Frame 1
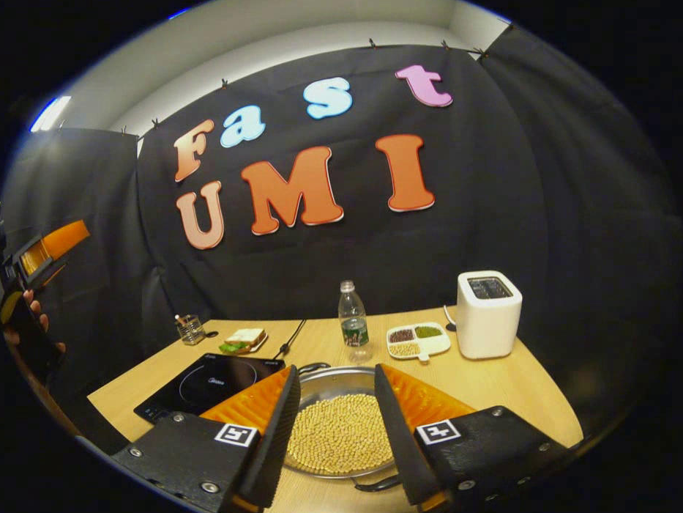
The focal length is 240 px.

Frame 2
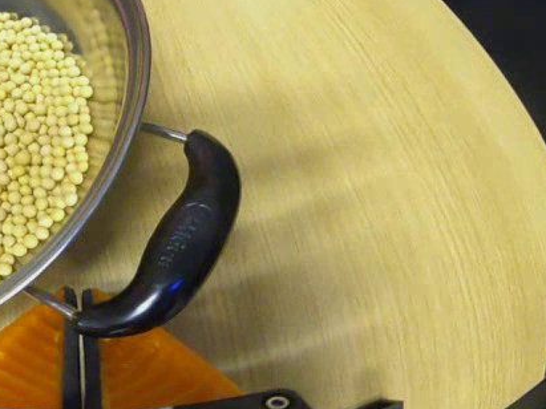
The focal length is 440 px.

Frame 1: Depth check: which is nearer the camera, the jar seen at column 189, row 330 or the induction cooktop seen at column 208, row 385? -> Weighing the jar seen at column 189, row 330 against the induction cooktop seen at column 208, row 385 for camera distance, the nearer is the induction cooktop.
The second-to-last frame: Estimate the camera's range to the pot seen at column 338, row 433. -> In camera coordinates, the pot seen at column 338, row 433 has a depth of 254 mm.
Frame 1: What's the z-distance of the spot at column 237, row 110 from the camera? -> The estimated depth of the spot at column 237, row 110 from the camera is 670 mm.
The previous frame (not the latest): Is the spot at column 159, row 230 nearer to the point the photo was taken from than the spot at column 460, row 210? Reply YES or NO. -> NO
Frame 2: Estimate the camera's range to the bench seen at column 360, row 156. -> The picture puts the bench seen at column 360, row 156 at a depth of 216 mm.
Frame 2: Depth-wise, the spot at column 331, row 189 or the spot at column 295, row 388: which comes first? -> The spot at column 331, row 189 and the spot at column 295, row 388 differ in depth, and the closer of them is the spot at column 295, row 388.
